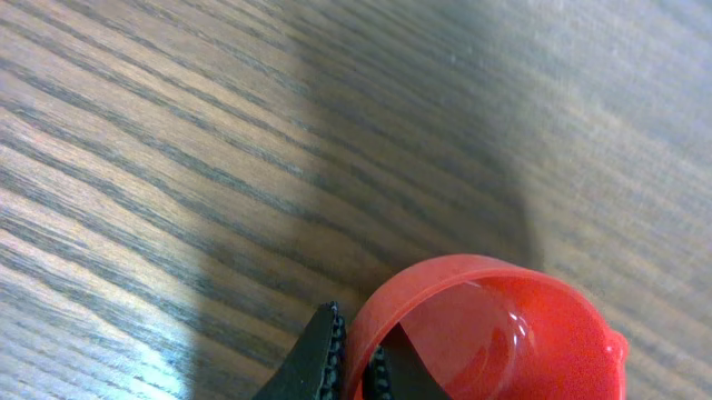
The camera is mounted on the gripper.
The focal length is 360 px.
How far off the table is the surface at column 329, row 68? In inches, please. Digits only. 0.0
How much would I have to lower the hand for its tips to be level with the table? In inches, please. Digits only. 0.6
